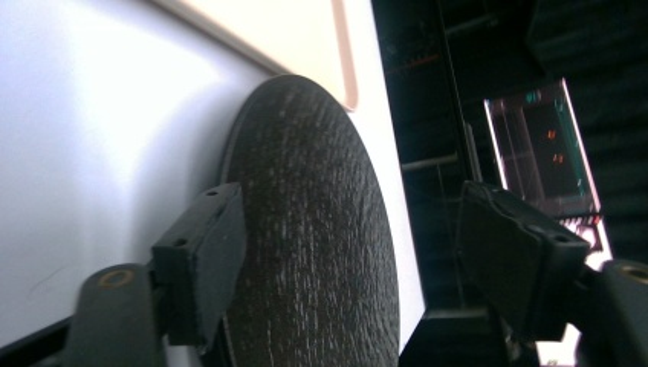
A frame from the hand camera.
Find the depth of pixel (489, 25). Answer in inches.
72.2 inches.
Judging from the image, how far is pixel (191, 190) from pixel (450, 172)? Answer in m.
1.790 meters.
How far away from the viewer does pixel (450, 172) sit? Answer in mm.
1769 millimeters.
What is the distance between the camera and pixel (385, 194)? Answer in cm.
38.9 centimeters.
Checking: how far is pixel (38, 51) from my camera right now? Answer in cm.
9.3 centimeters.
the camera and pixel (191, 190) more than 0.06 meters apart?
Yes.
